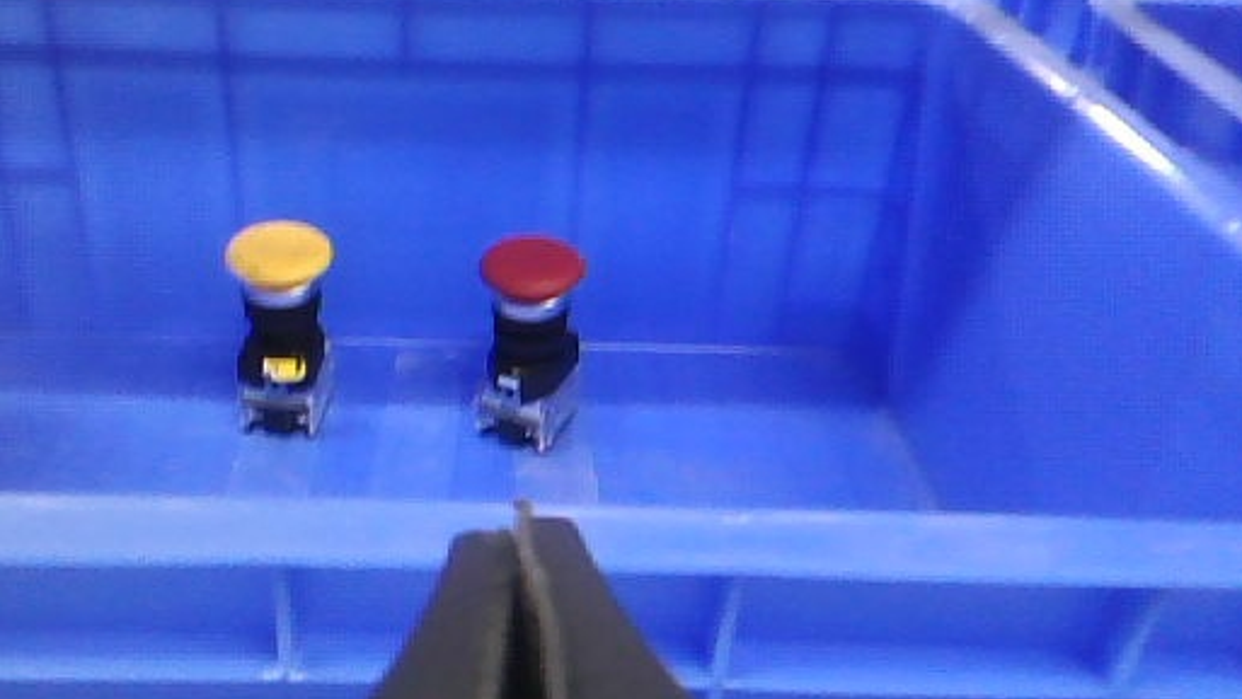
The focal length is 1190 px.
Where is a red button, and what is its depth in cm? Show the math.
Location: (531, 269)
Opposite edges: (483, 269), (584, 269)
Size in pixels = 584 - 483 = 101 px
True size ≈ 3.7 cm
Depth = focal length × true size / size in pixels = 1190 × 3.7 / 101 = 43.6 cm
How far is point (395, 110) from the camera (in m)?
0.467
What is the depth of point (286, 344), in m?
0.447
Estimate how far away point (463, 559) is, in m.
0.104
